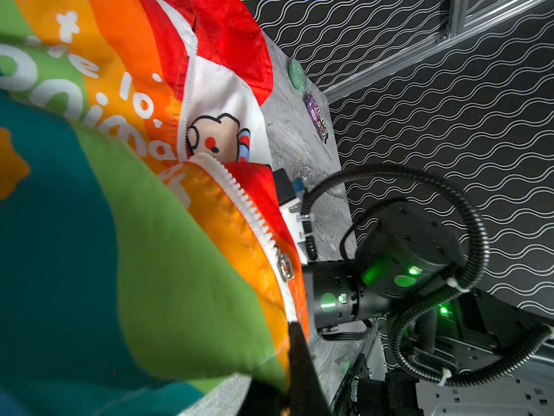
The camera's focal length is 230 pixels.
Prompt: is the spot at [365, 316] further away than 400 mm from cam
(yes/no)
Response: no

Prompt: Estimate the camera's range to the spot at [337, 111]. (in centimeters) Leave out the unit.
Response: 84

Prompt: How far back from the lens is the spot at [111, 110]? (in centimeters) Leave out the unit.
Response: 17

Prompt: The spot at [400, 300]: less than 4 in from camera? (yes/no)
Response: no

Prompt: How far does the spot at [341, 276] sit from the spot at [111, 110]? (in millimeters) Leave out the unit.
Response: 223

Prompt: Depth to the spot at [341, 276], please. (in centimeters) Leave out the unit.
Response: 22

